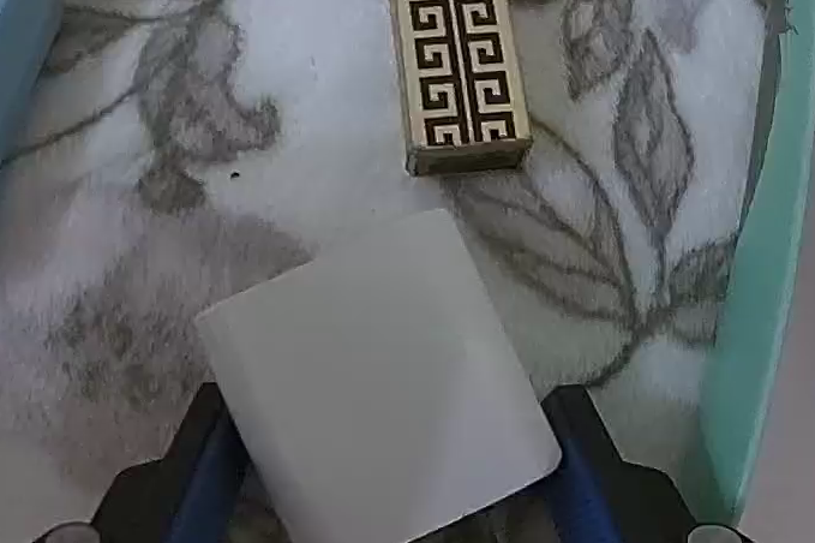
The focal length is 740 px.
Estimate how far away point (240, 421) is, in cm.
10.1
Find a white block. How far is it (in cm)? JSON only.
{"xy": [381, 400], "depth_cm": 9.8}
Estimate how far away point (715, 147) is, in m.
0.134
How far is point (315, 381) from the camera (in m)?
0.099
